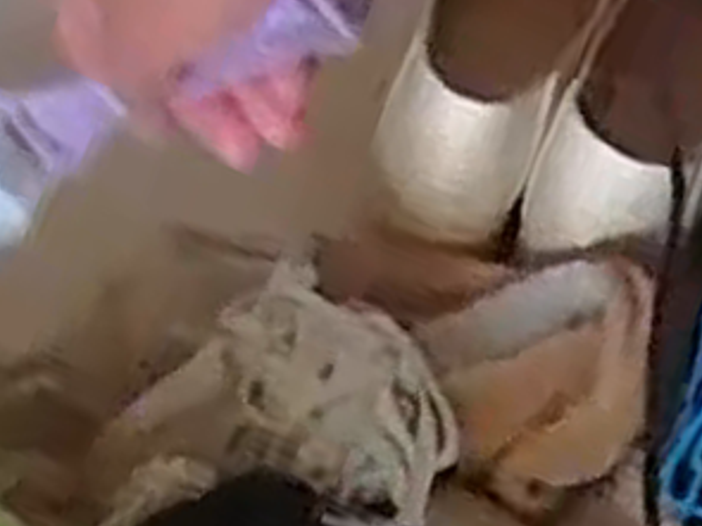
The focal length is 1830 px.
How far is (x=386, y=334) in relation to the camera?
26.71 inches

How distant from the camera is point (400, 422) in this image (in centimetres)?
66.7

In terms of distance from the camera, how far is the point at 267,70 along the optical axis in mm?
518

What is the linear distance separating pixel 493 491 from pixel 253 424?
0.09 m

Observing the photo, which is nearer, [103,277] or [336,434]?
[336,434]

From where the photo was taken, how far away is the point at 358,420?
0.67 m

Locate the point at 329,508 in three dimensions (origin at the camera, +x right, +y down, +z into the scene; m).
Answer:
(-0.008, 0.089, 0.658)

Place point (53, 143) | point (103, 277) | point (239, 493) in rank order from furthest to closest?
point (103, 277) > point (239, 493) > point (53, 143)

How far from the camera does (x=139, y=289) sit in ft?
2.53

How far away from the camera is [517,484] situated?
26.36 inches

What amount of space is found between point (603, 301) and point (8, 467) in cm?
23.4

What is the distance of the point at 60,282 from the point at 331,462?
161 mm

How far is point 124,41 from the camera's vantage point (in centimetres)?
51.4

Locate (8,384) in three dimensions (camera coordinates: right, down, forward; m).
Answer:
(-0.133, 0.047, 0.706)

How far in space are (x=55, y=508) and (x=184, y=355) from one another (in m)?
0.08

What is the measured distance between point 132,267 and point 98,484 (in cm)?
10.9

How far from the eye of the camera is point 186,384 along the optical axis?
0.67 m

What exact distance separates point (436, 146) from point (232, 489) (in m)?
0.15

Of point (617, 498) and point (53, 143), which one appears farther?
point (617, 498)

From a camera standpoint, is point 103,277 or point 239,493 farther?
point 103,277

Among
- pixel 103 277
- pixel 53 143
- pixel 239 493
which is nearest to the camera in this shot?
pixel 53 143

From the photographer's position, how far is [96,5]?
50.7 centimetres

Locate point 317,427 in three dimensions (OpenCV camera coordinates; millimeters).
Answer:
(-12, 60, 664)
